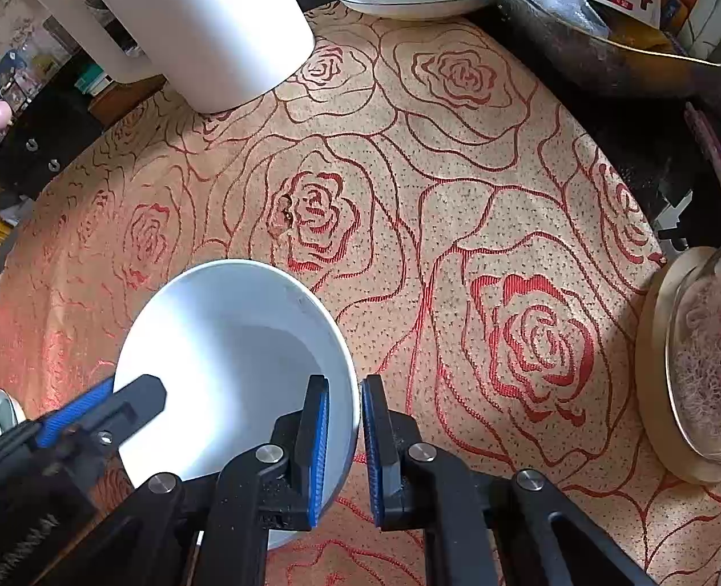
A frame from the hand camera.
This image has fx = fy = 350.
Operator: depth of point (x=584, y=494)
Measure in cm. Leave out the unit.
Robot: 11.2
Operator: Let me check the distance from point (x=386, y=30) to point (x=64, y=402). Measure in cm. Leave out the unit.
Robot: 42.2
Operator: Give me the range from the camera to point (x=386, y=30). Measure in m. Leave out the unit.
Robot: 0.246
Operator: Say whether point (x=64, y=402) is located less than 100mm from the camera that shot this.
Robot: Nope.
